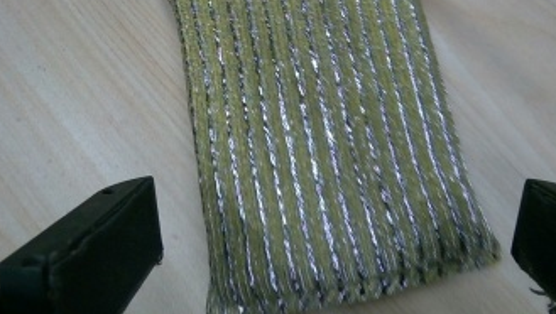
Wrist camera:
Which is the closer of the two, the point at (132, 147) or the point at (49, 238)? The point at (49, 238).
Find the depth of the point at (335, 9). Around 13.9 cm.
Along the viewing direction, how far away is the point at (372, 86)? Around 13.2 cm.
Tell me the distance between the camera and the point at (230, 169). Around 12.9 cm.
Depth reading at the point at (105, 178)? Around 13.7 cm.
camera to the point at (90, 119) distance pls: Around 14.2 cm.
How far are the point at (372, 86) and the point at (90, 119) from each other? Around 10.5 cm.
